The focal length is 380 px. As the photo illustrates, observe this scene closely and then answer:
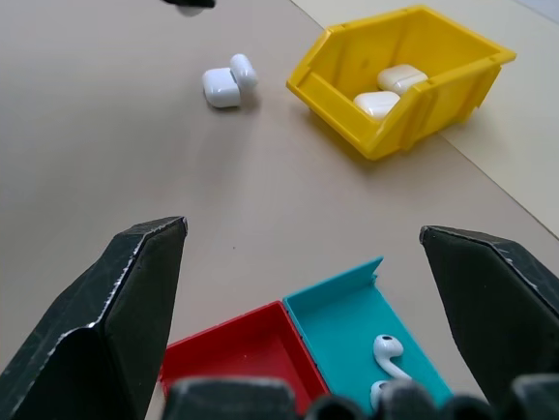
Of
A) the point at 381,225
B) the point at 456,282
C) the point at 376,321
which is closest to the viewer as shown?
the point at 456,282

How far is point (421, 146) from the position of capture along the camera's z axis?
13.81 inches

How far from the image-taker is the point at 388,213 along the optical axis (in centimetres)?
29.3

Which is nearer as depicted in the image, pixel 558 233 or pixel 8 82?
pixel 558 233

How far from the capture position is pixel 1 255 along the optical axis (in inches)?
9.45

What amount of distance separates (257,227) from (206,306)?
0.070 metres

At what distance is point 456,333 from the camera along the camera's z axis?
84 millimetres

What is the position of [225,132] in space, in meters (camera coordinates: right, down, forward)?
(-0.048, -0.070, 0.342)

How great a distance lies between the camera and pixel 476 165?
13.35 inches

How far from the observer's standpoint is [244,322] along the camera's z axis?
200 millimetres

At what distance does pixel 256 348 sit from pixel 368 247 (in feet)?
0.357

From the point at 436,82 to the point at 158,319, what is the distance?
0.288 m

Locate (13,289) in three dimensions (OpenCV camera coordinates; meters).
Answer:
(-0.159, 0.048, 0.226)

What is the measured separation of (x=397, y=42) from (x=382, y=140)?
159mm

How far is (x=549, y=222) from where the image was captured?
0.300 m

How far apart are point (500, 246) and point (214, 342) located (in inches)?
6.30

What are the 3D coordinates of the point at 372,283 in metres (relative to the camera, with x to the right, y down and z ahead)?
(0.060, 0.047, 0.244)

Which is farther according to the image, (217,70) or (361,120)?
(217,70)

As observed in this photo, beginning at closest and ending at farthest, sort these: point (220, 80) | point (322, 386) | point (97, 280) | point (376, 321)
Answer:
point (97, 280) < point (322, 386) < point (376, 321) < point (220, 80)

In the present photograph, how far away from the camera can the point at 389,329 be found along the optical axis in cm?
22.6

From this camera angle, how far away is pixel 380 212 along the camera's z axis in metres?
0.293

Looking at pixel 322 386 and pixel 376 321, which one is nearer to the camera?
pixel 322 386

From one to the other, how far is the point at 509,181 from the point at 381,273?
165 mm
